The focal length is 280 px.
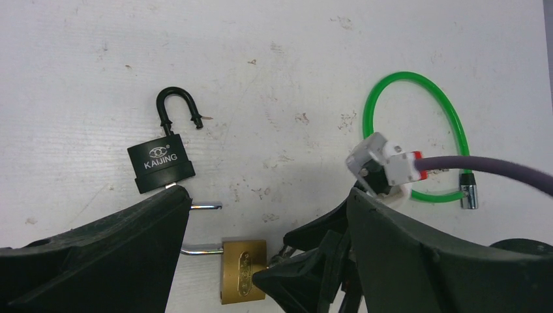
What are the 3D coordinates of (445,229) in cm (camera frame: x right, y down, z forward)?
(27.4, 11.3, 45.1)

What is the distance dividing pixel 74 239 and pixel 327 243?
0.162 metres

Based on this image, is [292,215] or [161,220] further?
[292,215]

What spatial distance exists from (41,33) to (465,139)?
580 mm

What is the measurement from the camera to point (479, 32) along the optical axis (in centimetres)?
51.2

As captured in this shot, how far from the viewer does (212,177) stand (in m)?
0.324

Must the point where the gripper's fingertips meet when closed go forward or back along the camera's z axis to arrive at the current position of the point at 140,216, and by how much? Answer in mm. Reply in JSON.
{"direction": "back", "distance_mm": 50}

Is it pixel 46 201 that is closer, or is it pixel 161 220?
pixel 161 220

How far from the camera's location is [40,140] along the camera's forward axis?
26.7cm

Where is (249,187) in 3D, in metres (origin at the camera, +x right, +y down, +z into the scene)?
(-0.031, 0.033, 0.339)

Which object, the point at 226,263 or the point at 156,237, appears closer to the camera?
the point at 156,237

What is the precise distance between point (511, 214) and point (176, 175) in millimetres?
586

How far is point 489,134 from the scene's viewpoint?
505 mm

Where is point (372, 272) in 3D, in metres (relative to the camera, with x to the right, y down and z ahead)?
(0.037, 0.043, 0.106)

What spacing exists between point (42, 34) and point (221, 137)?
20.0 centimetres

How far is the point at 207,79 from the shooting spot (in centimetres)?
32.9

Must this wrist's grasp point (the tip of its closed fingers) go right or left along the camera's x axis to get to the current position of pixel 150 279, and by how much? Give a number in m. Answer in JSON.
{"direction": "left", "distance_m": 0.042}

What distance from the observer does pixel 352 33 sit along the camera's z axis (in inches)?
16.06

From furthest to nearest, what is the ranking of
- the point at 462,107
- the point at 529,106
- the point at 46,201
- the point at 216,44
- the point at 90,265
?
the point at 529,106 → the point at 462,107 → the point at 216,44 → the point at 46,201 → the point at 90,265

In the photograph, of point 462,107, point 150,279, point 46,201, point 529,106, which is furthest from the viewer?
point 529,106

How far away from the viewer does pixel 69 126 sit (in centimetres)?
27.6

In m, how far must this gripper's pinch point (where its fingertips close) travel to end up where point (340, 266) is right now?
0.094

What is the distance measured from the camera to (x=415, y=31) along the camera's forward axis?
1.487 feet

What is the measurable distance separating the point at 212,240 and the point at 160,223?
218 mm

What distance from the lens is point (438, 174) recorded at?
45.3 cm

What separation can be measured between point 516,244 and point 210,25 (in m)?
0.344

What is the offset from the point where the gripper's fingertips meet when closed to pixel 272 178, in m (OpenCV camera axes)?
(0.003, 0.006, 0.201)
